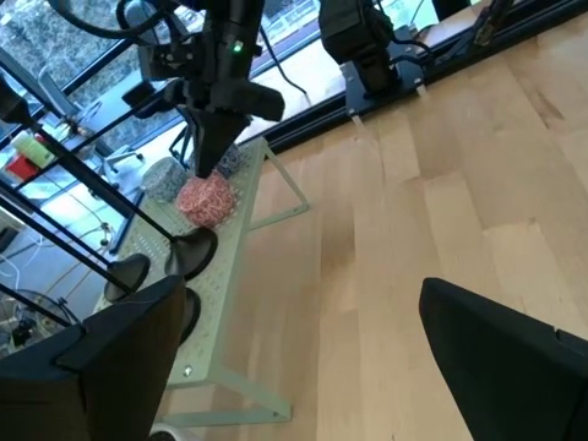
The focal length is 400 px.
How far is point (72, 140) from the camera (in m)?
2.343
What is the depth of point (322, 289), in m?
0.484
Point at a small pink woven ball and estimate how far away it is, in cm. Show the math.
Position in the image: (205, 200)
Opposite edges: (187, 218), (225, 180)
Span in pixels = sqrt((225 - 187)^2 + (218 - 180)^2) = 54 px
Actual span ≈ 5.9 cm
Depth = focal length * actual span / span in pixels = 400 * 5.9 / 54 = 43.7 cm
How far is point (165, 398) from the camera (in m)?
0.515
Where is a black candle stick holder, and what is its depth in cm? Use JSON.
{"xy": [194, 245], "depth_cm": 42.0}
